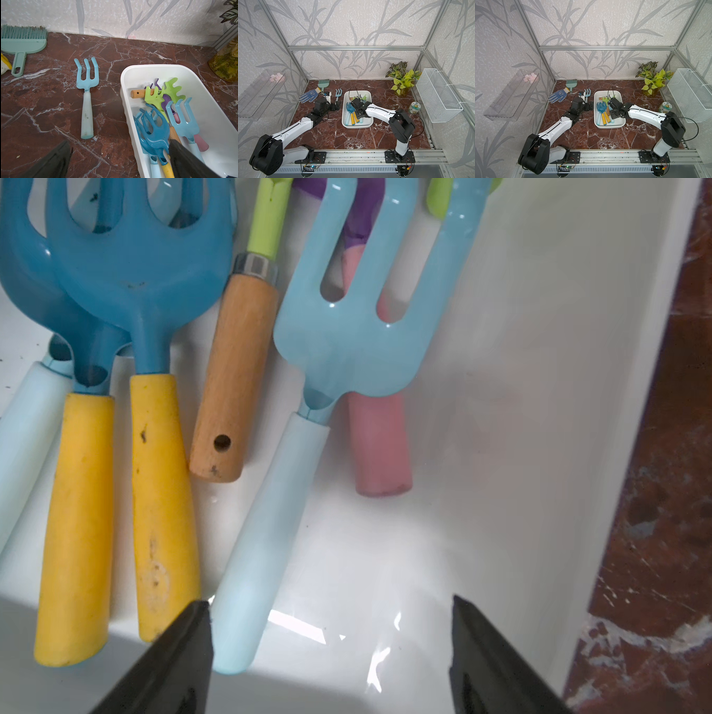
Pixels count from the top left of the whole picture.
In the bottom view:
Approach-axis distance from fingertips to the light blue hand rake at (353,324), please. Something like 9 cm.
